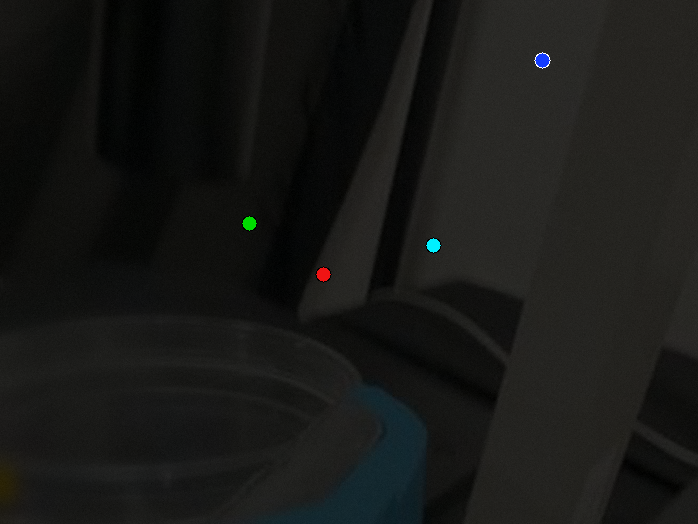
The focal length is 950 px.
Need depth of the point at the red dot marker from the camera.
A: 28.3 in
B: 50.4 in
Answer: B
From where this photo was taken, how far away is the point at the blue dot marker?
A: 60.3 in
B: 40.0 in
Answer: B
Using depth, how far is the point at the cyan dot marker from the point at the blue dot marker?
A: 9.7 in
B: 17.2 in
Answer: A
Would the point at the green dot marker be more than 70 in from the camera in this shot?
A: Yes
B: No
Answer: B
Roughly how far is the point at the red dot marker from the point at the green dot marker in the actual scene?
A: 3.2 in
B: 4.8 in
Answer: B
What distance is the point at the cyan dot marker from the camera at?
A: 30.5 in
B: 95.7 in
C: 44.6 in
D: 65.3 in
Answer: C
